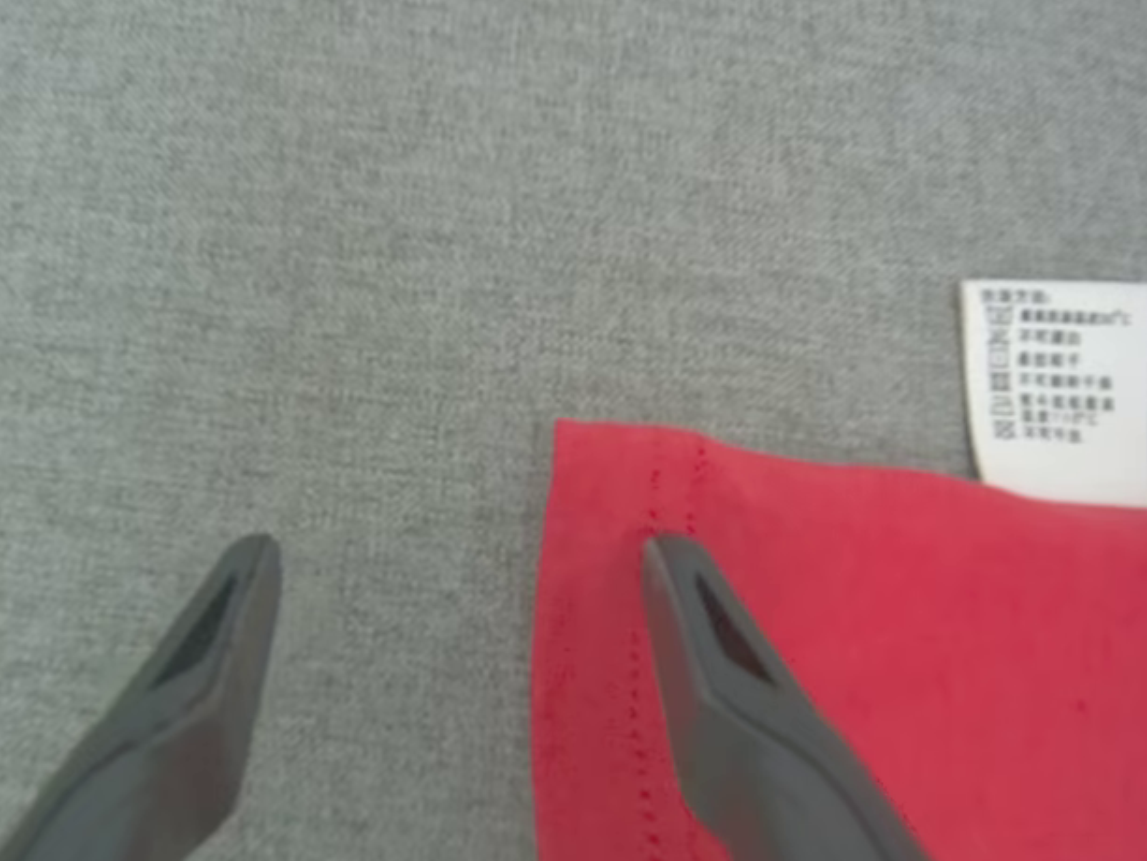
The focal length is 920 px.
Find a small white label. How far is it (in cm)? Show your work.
Location: (1059, 335)
Endpoints: (1059, 281), (1059, 500)
Size in the image = 500 - 281 = 219 px
True size ≈ 2.9 cm
Distance = focal length · true size / size in the image = 920 · 2.9 / 219 = 12.2 cm
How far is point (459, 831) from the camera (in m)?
0.10
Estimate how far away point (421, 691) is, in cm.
10.8
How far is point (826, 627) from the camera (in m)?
0.11
